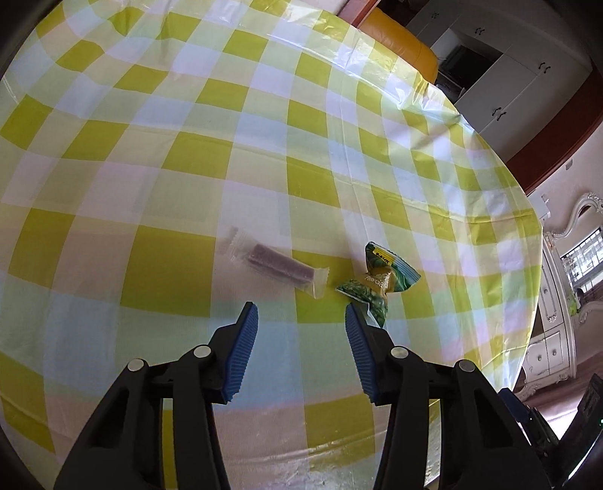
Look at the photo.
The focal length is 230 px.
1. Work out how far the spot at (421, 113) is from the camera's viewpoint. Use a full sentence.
The distance from the camera to the spot at (421, 113) is 0.377 m.
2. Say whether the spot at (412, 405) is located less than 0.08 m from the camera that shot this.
Yes
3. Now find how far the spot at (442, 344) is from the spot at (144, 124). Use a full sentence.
Going straight from the spot at (144, 124) to the spot at (442, 344) covers 0.384 m.
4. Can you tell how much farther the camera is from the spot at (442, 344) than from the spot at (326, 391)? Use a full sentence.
The camera's distance to the spot at (442, 344) is greater than its distance to the spot at (326, 391) by 0.074 m.
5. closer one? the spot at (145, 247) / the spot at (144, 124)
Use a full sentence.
For the spot at (145, 247) versus the spot at (144, 124), closer to the camera is the spot at (145, 247).
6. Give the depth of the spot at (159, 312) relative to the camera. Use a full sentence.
In this image, the depth of the spot at (159, 312) is roughly 0.112 m.
